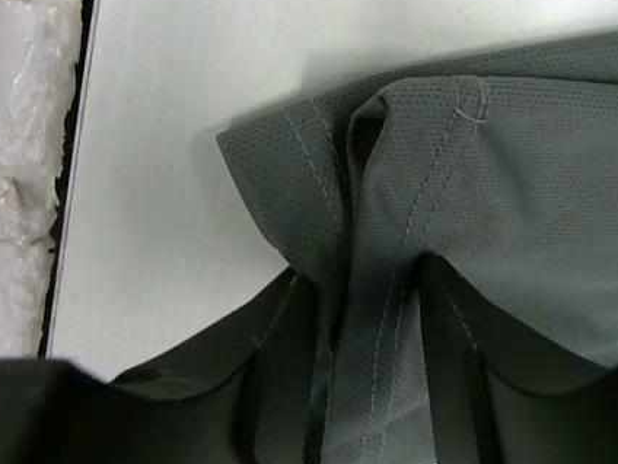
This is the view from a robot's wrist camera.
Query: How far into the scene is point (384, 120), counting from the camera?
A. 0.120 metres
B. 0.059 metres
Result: A. 0.120 metres
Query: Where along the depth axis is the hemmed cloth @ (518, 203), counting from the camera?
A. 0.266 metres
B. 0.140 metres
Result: B. 0.140 metres
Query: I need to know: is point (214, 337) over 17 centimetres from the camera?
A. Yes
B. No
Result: B. No
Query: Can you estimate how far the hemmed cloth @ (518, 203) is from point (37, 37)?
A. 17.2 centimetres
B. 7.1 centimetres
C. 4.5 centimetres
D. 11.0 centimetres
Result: D. 11.0 centimetres
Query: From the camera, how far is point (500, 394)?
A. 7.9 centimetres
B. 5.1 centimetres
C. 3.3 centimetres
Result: A. 7.9 centimetres
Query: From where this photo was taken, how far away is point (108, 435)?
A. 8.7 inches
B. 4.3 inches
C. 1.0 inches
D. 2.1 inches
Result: D. 2.1 inches
